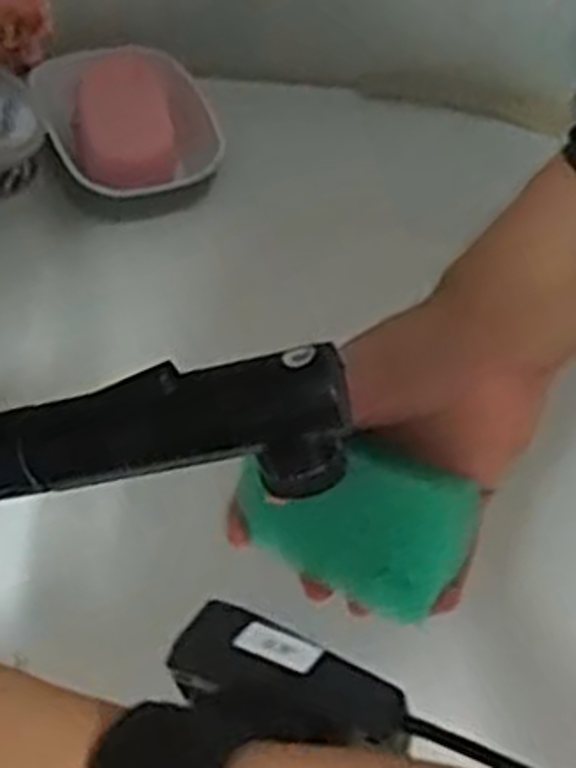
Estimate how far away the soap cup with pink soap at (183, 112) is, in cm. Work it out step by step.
Edge pixels: (41, 120), (219, 122)
Actual span ≈ 10.2 cm
Span in pixels = √((219 - 41)² + (122 - 120)²) = 178 px
Focal length ≈ 1140 px
Depth = focal length · actual span / span in pixels = 1140 · 10.2 / 178 = 65.3 cm
